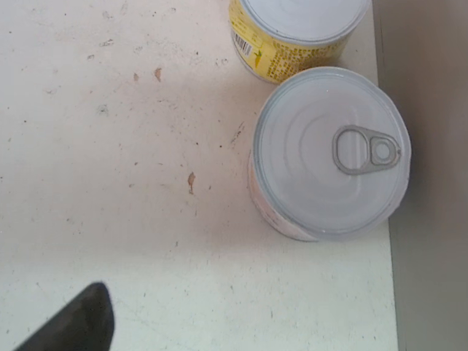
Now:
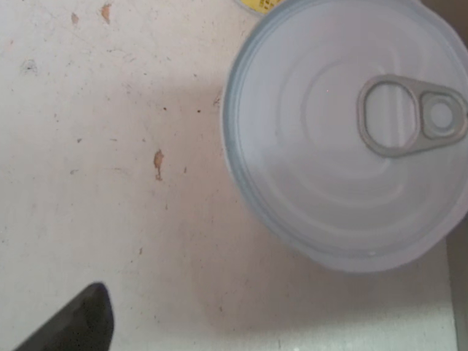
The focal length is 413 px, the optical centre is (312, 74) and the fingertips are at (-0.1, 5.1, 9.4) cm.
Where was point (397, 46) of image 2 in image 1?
[357, 108]
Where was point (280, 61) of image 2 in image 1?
[287, 114]
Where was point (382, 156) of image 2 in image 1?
[347, 174]
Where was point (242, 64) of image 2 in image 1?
[264, 115]
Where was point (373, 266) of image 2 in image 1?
[341, 239]
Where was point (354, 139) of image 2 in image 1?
[330, 163]
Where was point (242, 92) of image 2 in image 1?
[264, 132]
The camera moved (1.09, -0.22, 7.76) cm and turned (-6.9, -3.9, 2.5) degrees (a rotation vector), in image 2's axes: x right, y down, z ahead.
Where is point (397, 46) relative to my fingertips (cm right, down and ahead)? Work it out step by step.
Match in image 1: (357, 108)
Lens distortion: small
Without the rotation = (357, 108) rotated by (6.9, 3.9, -2.5) degrees = (386, 56)
Parallax in x = 386 - 397 = -11 px
Pixels from centre = 386 - 312 = 74 px
Depth = (focal length * move right - pixels from centre * move ahead) / parallax = (413 * 1.09 - 74 * 7.76) / (-11) = (450.17 - 574.24) / (-11) = -124.07 / (-11) = 11.3 cm
Right of the camera = (x - centre x) * depth / focal length = (397 - 312) * 11.3 / 413 = 2.3 cm
Down from the camera = (y - centre y) * depth / focal length = (46 - 74) * 11.3 / 413 = -0.8 cm
From the fingertips = (right, down, depth) - fingertips = (2.3, -0.8, 11.3) - (-0.1, 5.1, 9.4) = (2.4, -5.9, 1.9) cm
Would closing now pinch that exact spot? no
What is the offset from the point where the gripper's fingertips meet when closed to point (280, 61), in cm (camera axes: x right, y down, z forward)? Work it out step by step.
Match in image 1: (287, 114)
Lens distortion: small
Without the rotation = (287, 114) rotated by (6.9, 3.9, -2.5) degrees = (316, 65)
Parallax in x = 316 - 280 = 36 px
Pixels from centre = 316 - 312 = 4 px
Depth = (focal length * move right - pixels from centre * move ahead) / parallax = (413 * 1.09 - 4 * 7.76) / 36 = (450.17 - 31.04) / 36 = 419.13 / 36 = 11.6 cm
Right of the camera = (x - centre x) * depth / focal length = (280 - 312) * 11.6 / 413 = -0.9 cm
Down from the camera = (y - centre y) * depth / focal length = (61 - 74) * 11.6 / 413 = -0.4 cm
From the fingertips = (right, down, depth) - fingertips = (-0.9, -0.4, 11.6) - (-0.1, 5.1, 9.4) = (-0.8, -5.5, 2.2) cm
Would closing now pinch that exact spot? no
